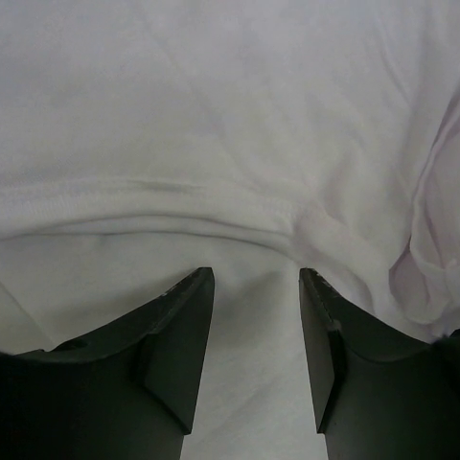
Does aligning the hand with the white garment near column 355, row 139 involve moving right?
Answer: Yes.
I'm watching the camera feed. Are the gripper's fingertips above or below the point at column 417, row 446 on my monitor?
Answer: Above.
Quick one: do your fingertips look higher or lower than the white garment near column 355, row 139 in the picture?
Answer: Lower.
